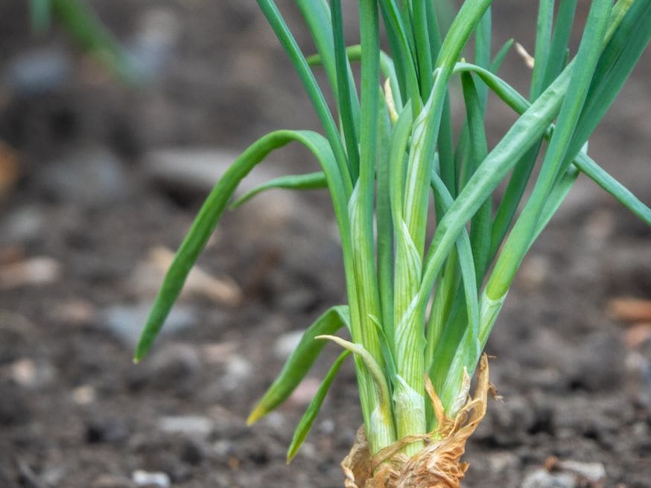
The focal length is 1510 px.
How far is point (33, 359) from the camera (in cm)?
45.4
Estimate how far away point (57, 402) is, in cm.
43.4
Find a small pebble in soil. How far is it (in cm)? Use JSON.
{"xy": [136, 318], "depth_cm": 47.9}
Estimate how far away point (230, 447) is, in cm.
40.2
